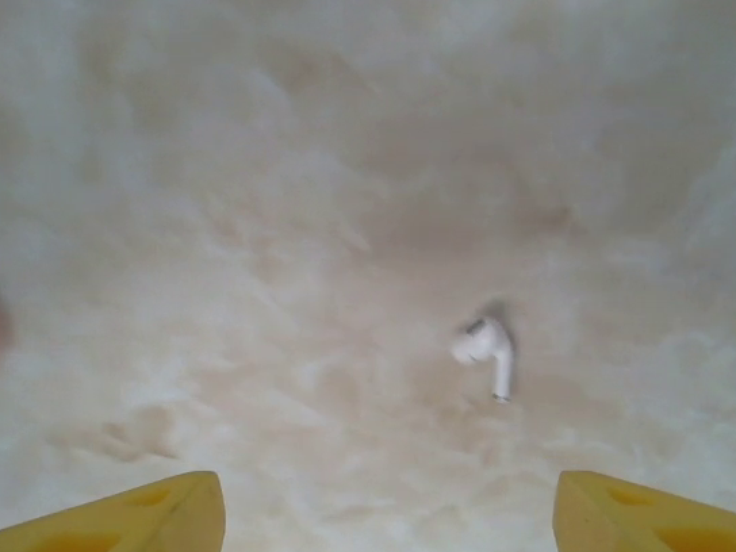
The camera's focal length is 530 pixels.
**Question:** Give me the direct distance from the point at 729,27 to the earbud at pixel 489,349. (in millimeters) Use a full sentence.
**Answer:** The 3D distance between the point at 729,27 and the earbud at pixel 489,349 comes to 157 mm.

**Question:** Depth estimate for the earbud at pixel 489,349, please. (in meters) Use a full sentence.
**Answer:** From the lens, the earbud at pixel 489,349 is about 0.204 m away.

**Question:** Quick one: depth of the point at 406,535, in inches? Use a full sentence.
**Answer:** Relative to the camera, the point at 406,535 sits at a depth of 8.4 in.

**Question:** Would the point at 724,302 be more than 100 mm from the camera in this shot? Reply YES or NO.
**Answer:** YES

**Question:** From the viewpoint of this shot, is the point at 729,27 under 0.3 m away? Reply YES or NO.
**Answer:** YES

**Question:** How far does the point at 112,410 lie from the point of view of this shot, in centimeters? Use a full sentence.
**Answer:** The estimated depth of the point at 112,410 from the camera is 27.0 cm.

